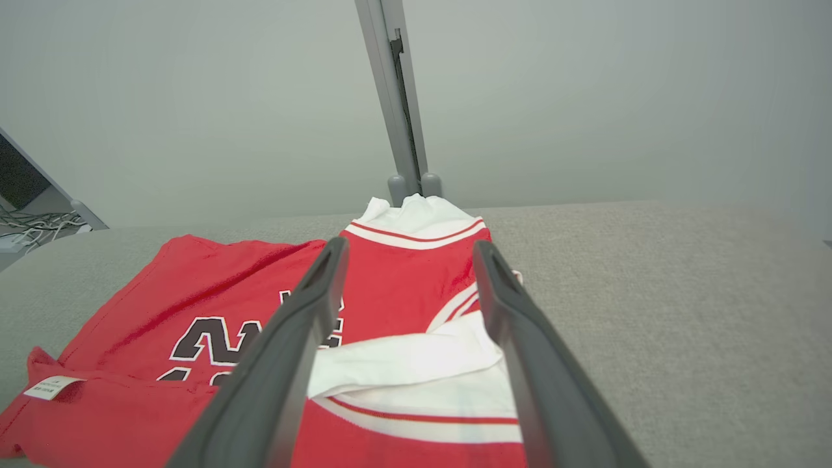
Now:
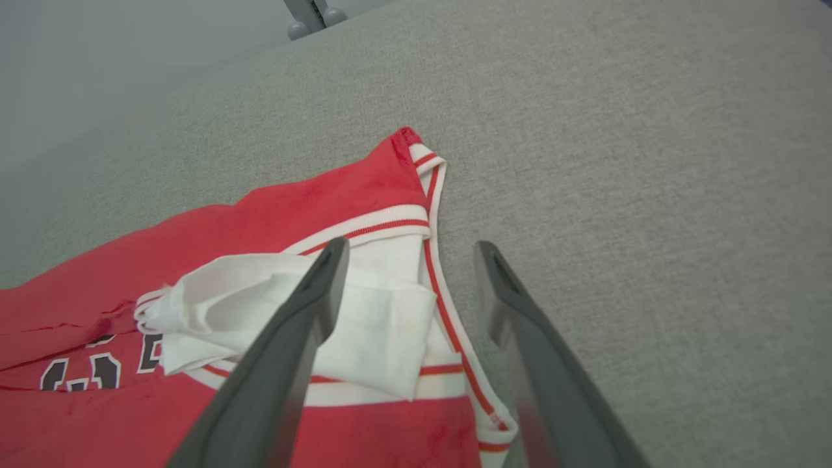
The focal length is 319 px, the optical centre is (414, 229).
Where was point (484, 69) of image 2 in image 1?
[594, 326]
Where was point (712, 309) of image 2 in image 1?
out of view
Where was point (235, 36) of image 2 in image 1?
[344, 171]
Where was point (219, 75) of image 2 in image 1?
[337, 226]
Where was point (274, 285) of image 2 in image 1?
out of view
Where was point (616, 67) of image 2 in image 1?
[723, 368]
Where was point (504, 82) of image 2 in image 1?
[614, 348]
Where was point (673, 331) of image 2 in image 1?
out of view
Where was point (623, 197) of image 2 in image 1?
out of view
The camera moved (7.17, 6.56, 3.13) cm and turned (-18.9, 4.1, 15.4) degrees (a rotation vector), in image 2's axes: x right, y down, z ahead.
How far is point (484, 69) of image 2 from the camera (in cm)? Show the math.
In image 1: (594, 326)
Lens distortion: small
With the camera's turn undone = (594, 326) rotated by (18.9, -4.1, -15.4) degrees = (566, 173)
Disparity in y = 173 - 69 = 104 px
Pixels from centre = 173 - 229 = -56 px
Depth = (focal length × move down - pixels from centre × move ahead) / disparity = (319 × 6.56 - (-56) × 3.13) / 104 = (2092.64 - (-175.28)) / 104 = 2267.92 / 104 = 21.8 cm
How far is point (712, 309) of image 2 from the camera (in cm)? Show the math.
In image 1: out of view, so can't triangulate
Depth ≈ 13.0 cm
